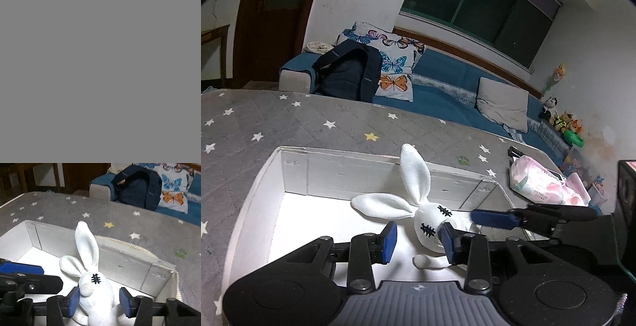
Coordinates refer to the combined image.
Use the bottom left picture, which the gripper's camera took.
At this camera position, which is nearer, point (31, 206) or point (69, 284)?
point (69, 284)

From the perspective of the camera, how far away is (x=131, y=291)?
0.694ft

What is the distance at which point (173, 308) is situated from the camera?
71 millimetres

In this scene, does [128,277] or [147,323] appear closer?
[147,323]

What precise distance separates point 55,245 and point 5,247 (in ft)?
0.333

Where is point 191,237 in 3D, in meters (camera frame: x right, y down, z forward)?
(0.242, -0.024, 0.327)

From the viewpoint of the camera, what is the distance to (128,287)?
0.218 m

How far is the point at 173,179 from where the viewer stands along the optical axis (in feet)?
3.831

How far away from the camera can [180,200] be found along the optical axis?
1159 millimetres

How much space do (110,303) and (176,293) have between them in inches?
3.02

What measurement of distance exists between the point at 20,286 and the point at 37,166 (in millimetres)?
2908

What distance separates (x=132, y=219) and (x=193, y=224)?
203 mm

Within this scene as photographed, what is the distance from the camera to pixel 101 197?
1.166 metres

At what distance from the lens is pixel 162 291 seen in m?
0.180

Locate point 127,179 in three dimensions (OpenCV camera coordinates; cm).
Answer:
(22.1, -54.2, 108.3)

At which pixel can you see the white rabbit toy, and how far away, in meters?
(97, 295), 0.152 meters

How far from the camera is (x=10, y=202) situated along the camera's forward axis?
56.0 centimetres

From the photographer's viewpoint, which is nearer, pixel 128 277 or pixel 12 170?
pixel 128 277
